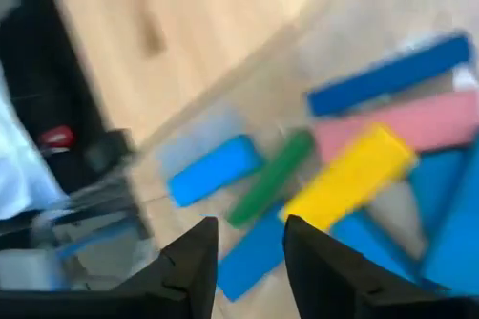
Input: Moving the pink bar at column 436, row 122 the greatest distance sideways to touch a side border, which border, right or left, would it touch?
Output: left
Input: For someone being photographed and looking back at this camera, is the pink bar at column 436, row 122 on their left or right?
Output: left
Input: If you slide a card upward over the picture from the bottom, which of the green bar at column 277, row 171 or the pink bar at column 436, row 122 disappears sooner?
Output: the green bar
